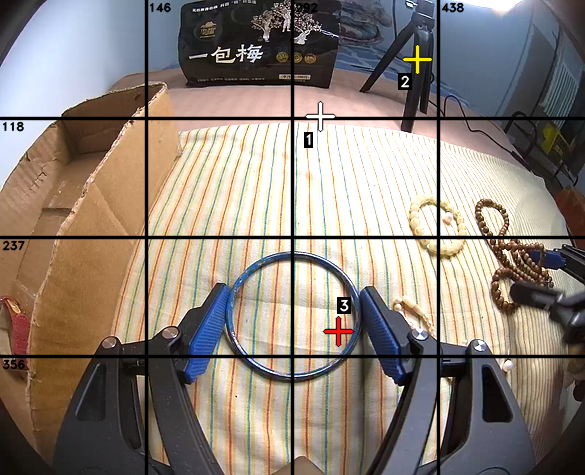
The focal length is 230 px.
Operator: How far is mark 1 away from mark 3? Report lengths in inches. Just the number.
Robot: 8.6
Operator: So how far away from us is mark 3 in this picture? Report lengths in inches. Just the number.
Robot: 4.1
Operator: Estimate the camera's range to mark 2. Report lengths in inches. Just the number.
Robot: 7.3
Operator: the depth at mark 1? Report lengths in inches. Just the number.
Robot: 9.0
